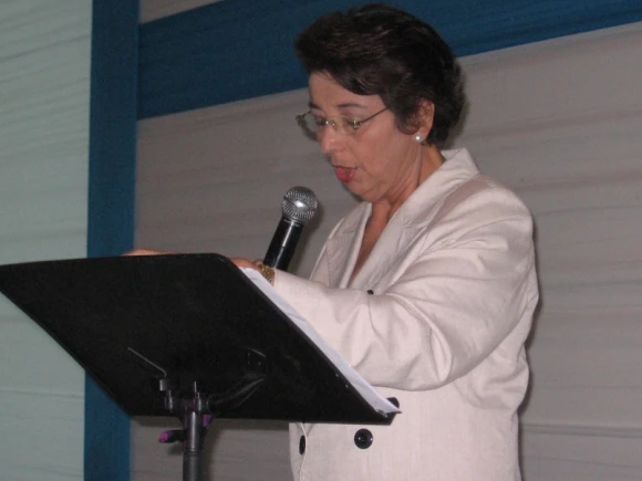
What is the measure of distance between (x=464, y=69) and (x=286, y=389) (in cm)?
146

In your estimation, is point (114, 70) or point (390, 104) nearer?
point (390, 104)

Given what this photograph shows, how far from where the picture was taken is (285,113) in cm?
297

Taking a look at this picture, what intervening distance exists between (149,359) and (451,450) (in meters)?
0.50

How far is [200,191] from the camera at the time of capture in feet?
10.5

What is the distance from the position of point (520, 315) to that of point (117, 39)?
2257 millimetres

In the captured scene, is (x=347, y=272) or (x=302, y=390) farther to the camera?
(x=347, y=272)

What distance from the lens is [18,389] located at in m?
3.61

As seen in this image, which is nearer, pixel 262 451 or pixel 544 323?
pixel 544 323

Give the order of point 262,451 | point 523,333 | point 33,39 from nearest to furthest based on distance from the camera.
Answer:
point 523,333 → point 262,451 → point 33,39

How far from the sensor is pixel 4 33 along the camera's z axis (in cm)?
380

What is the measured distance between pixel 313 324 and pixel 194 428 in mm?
224

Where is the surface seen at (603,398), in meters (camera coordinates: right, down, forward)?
(0.62, 0.35, 2.22)

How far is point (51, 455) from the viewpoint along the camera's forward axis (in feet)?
11.6

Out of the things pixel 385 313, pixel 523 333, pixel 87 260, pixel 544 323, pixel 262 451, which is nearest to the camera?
pixel 87 260

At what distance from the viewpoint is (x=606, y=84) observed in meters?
2.28

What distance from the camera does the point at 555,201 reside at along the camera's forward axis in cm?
234

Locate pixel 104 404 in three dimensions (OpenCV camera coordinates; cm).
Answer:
(-71, 54, 333)

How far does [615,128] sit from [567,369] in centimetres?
55

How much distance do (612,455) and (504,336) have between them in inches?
31.1

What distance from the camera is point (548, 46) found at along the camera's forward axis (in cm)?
239

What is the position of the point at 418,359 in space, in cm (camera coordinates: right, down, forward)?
(13, 16, 140)

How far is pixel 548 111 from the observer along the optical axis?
7.78ft
